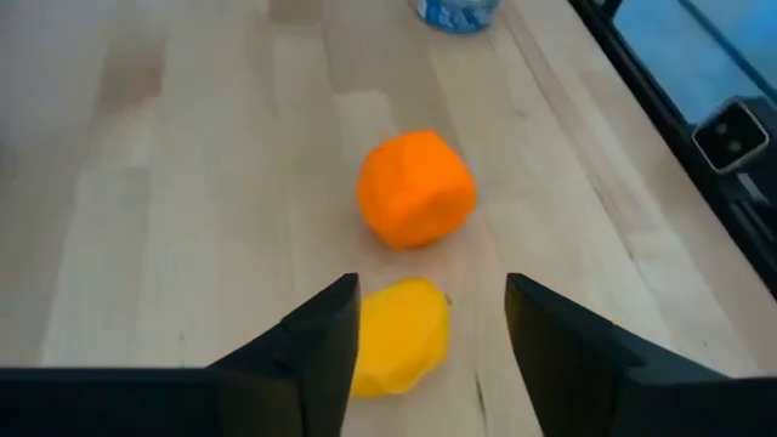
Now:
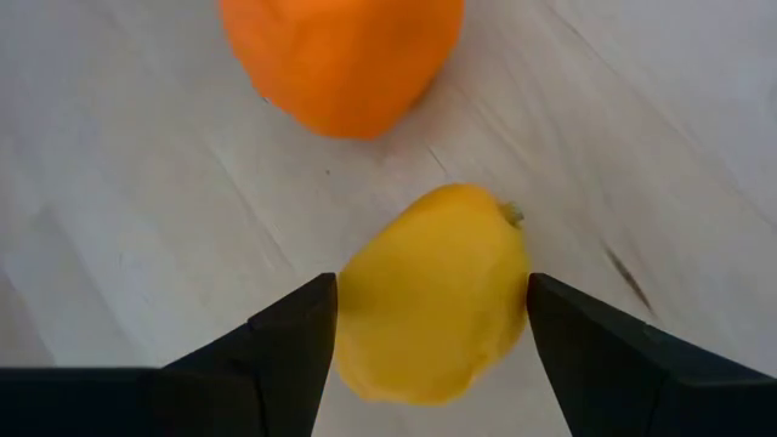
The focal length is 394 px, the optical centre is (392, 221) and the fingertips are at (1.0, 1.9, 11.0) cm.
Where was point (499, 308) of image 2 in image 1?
[441, 336]
